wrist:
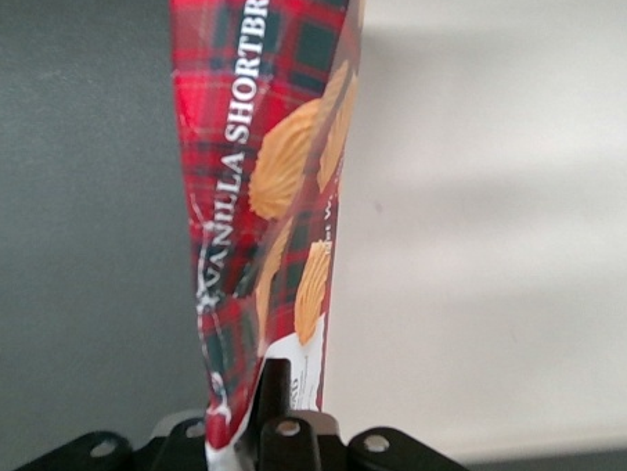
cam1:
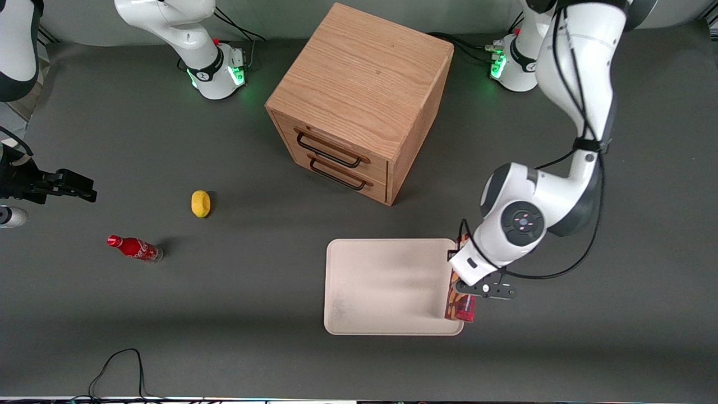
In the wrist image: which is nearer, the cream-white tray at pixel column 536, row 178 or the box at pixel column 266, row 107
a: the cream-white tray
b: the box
b: the box

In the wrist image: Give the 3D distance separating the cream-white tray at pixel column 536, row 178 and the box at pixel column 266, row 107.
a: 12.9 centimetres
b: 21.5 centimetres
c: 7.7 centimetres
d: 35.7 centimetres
b: 21.5 centimetres

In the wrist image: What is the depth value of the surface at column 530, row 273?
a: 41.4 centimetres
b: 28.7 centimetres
b: 28.7 centimetres

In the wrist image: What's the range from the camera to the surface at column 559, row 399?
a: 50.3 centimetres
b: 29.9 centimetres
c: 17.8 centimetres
b: 29.9 centimetres

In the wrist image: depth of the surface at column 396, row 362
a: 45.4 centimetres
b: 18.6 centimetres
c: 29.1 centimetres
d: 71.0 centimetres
c: 29.1 centimetres

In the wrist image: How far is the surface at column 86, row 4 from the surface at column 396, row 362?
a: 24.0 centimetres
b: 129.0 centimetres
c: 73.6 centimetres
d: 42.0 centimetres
a: 24.0 centimetres

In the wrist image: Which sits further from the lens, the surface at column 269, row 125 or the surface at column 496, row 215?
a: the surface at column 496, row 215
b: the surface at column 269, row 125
a: the surface at column 496, row 215

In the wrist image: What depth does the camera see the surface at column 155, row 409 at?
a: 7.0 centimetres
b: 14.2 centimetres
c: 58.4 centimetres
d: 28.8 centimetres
d: 28.8 centimetres

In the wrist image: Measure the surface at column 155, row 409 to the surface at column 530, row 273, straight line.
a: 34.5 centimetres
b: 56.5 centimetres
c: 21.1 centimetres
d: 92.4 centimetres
c: 21.1 centimetres

